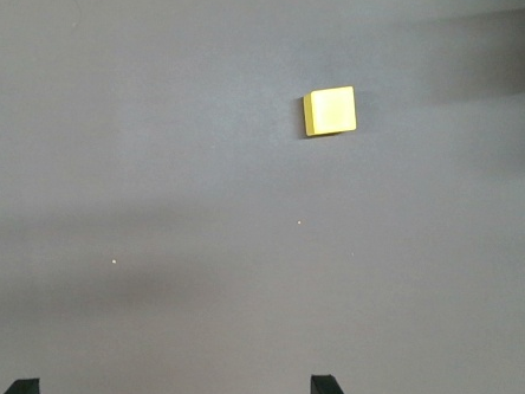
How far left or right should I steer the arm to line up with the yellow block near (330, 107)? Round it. Right: 16 cm.
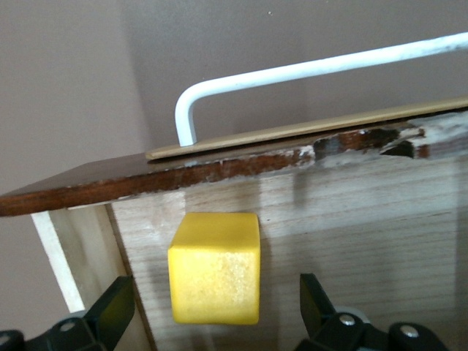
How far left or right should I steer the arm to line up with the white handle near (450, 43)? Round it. Right: 11 cm.
